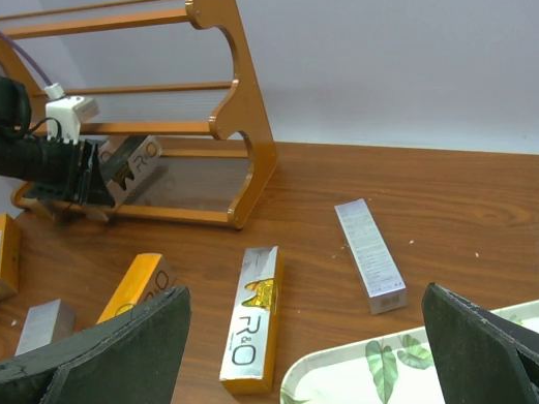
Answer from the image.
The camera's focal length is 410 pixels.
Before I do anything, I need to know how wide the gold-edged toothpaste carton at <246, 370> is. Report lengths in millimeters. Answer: 53 millimeters.
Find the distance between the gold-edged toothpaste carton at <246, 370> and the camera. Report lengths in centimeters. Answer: 42.5 centimeters.
